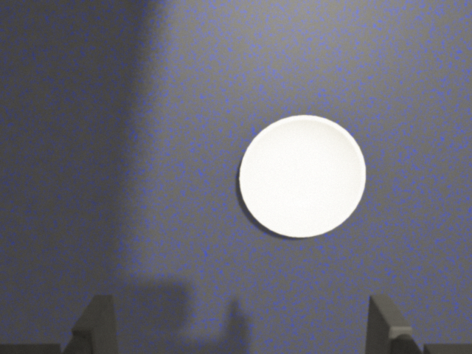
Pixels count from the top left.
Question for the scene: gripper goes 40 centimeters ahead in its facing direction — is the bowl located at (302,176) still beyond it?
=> No.
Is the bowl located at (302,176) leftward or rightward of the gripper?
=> right
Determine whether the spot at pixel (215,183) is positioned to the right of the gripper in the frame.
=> No.
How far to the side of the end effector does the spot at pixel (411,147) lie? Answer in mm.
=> right by 160
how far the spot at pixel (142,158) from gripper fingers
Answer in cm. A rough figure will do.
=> 29
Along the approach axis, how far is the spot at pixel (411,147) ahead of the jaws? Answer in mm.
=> 267
